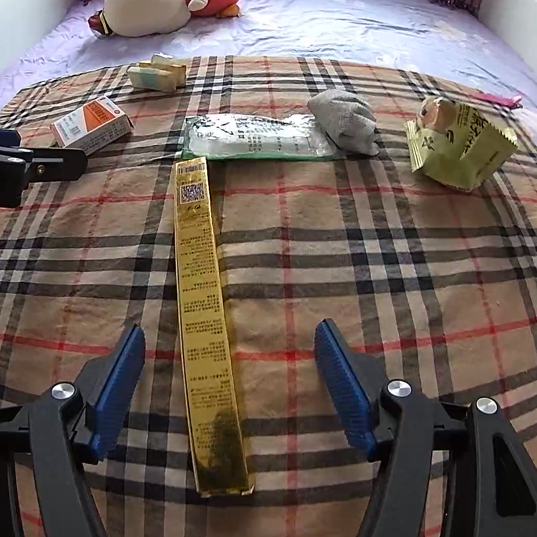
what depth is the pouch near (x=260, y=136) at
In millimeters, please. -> Roughly 177 millimeters.
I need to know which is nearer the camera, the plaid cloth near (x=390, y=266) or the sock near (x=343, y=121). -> The plaid cloth.
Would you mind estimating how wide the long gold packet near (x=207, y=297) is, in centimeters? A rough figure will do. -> Roughly 2 centimeters.
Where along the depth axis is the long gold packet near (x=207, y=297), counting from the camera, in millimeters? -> Roughly 123 millimeters.
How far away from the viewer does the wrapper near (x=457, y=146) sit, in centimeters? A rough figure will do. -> Roughly 15 centimeters.
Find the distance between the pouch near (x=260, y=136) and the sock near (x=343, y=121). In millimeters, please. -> Roughly 50 millimeters.
